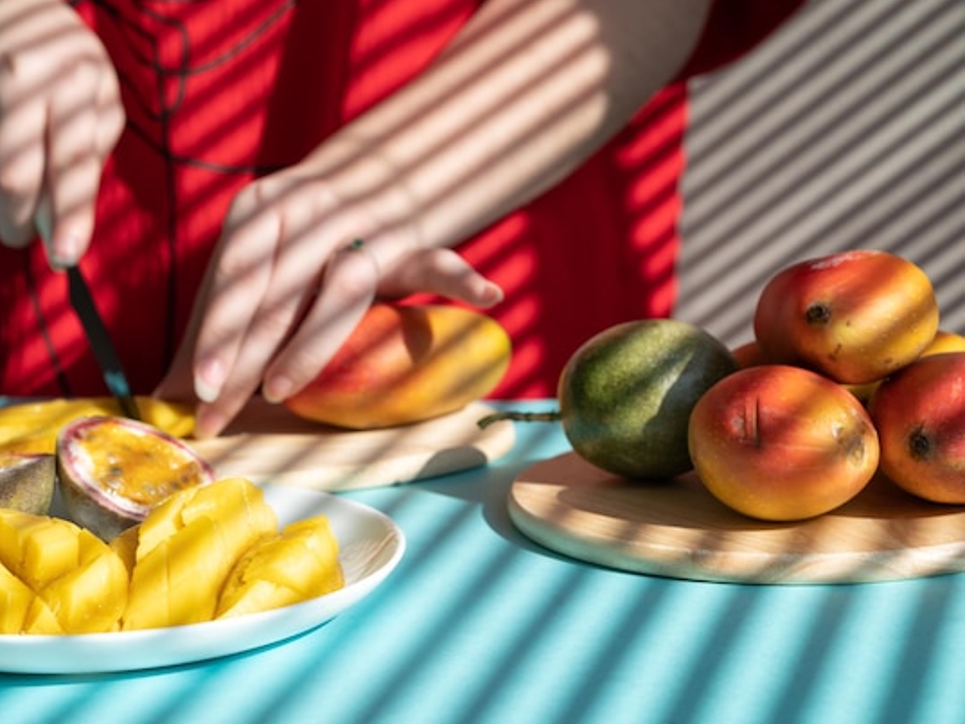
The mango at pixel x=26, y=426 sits 0.90 m from the camera.
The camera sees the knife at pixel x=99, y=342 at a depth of 0.94 m.
